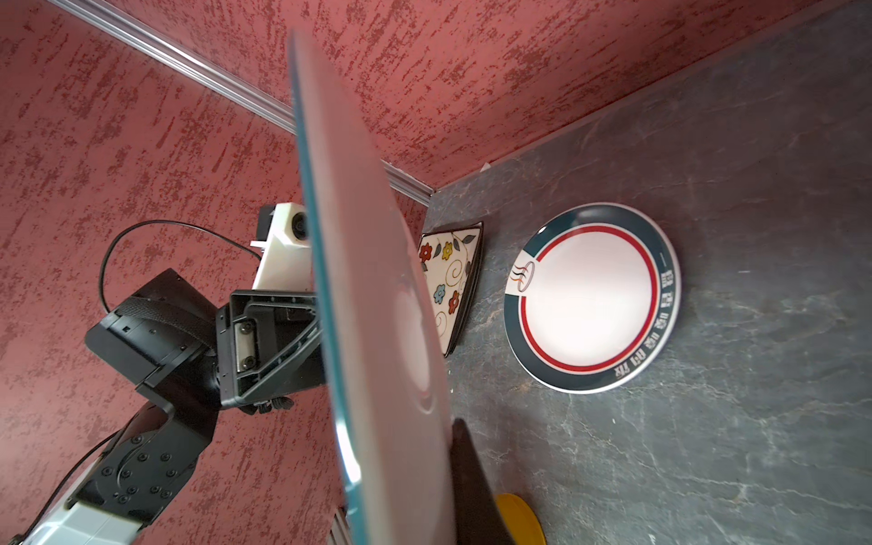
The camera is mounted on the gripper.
Operator: Which side of centre, right or left, is the only one the round plate at [595, 275] is absent from?
Robot: left
Operator: Would the round plate at [595, 275] be on the right or left hand side of a person facing the camera head-on?
Robot: left
